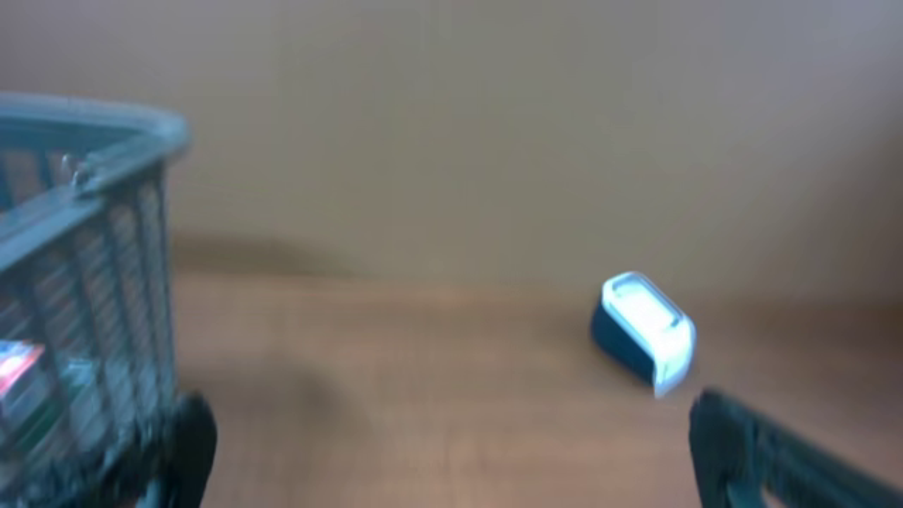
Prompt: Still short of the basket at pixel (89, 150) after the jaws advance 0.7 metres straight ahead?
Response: no

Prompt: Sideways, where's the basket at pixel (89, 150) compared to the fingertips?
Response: Should be 11.6 inches left.

